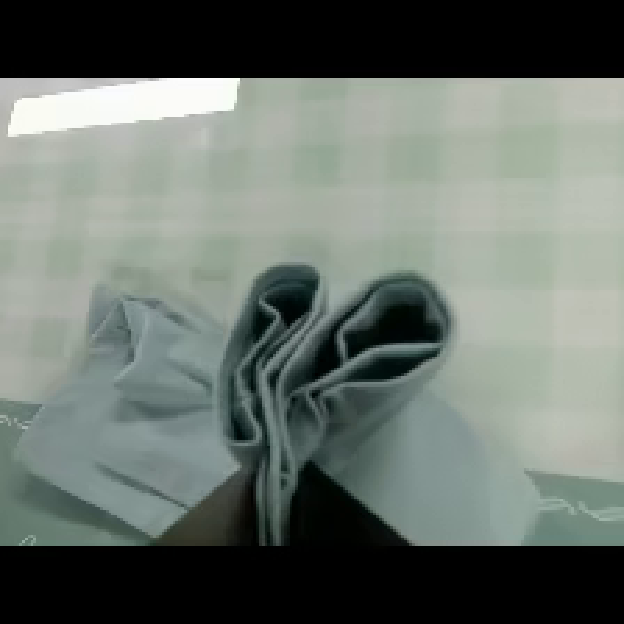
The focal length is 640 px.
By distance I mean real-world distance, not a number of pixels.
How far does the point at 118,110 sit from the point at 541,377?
0.455 metres

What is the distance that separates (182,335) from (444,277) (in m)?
0.207

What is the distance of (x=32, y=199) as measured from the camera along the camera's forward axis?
0.632m

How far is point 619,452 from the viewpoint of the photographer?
0.382 metres

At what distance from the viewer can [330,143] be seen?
0.517 metres

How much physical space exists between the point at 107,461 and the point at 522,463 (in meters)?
0.311

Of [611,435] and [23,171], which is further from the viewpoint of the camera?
[23,171]

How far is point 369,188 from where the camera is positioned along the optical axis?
493 millimetres

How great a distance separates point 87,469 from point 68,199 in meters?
0.263

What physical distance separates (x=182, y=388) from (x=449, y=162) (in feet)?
0.863

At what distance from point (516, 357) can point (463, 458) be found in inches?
2.93

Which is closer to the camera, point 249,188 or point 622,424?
point 622,424

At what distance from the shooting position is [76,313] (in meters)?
0.577

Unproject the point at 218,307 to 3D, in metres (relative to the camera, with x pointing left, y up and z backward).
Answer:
(0.042, 0.032, -0.519)

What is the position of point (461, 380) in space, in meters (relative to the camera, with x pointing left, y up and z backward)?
(-0.128, -0.022, -0.428)

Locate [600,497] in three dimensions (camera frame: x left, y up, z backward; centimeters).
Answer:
(-19.5, -8.9, -37.9)

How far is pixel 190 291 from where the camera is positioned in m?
0.533

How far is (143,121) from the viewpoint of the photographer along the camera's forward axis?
0.599 metres

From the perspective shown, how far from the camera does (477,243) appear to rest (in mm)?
450

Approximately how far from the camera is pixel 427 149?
48.3 centimetres

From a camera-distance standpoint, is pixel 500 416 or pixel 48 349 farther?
pixel 48 349
